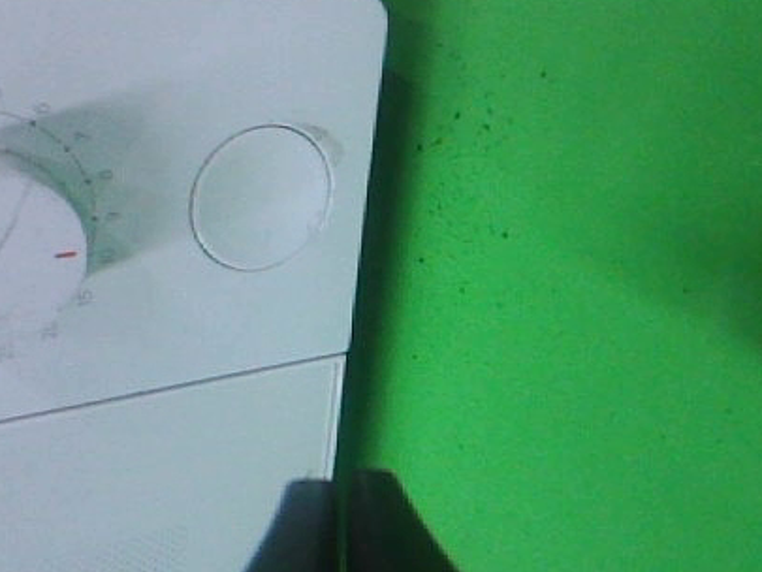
### Quick check: the round button wider than 6 centimeters? Yes or no?
no

